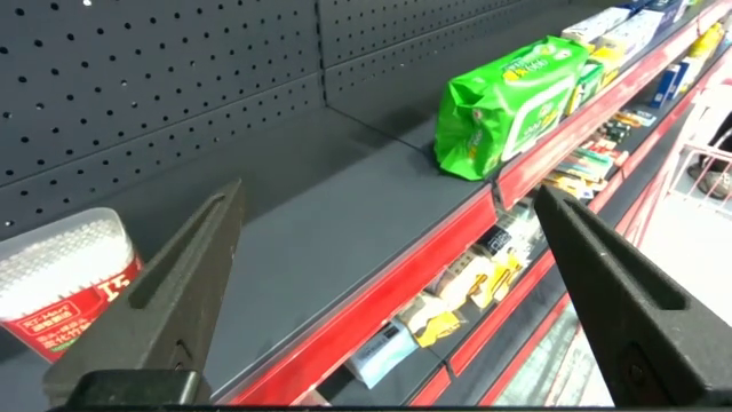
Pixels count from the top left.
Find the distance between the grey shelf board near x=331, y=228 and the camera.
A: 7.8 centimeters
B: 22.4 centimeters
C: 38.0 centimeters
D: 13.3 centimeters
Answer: C
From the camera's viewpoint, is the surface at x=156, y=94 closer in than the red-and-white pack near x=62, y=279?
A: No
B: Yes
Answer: A
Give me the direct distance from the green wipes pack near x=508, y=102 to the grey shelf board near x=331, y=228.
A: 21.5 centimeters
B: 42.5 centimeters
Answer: A
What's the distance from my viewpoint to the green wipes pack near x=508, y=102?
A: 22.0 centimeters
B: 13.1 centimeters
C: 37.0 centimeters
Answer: C
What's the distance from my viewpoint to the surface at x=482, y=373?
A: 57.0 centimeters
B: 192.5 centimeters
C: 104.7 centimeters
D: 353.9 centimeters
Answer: C
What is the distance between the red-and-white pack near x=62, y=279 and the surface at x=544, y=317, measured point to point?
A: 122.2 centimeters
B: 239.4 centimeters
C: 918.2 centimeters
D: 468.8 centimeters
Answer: A
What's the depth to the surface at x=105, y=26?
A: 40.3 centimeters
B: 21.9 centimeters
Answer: A
